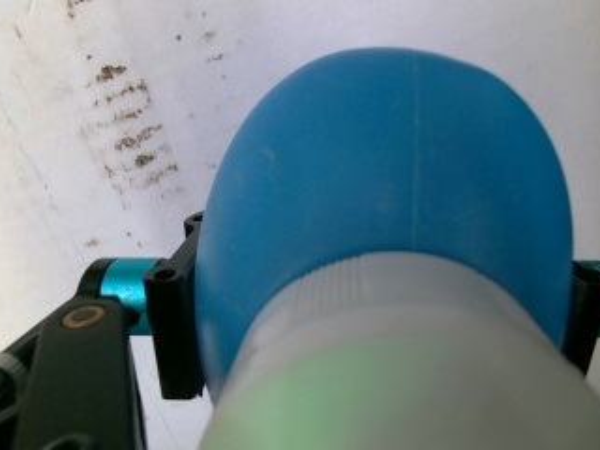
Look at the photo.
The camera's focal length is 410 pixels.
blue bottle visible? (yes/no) yes
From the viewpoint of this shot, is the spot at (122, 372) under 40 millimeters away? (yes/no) no
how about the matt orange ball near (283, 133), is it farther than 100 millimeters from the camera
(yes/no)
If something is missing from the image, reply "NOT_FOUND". NOT_FOUND
